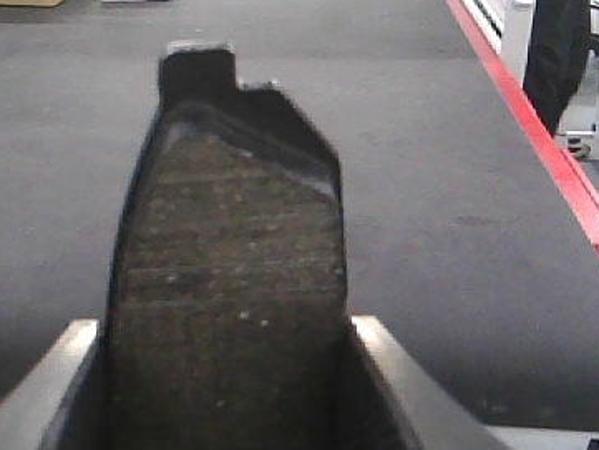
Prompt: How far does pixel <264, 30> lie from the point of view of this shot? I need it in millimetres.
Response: Somewhere near 1354 millimetres.

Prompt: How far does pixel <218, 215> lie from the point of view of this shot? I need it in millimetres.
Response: Somewhere near 117 millimetres.

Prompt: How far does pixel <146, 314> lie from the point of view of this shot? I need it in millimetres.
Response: Somewhere near 117 millimetres.

